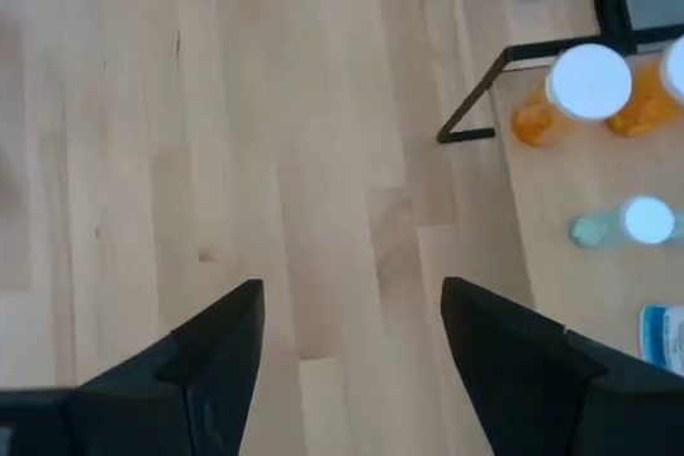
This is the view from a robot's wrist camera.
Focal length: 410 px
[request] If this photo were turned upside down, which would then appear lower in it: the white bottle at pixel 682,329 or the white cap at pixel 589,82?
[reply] the white cap
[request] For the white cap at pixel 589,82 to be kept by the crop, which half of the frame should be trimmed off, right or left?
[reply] left
